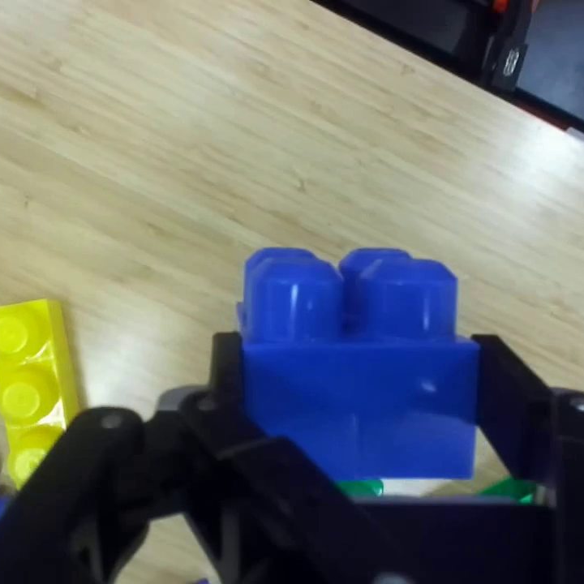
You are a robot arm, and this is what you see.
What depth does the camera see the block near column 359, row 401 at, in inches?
5.9 inches
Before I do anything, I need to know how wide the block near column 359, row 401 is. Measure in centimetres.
6.0 centimetres
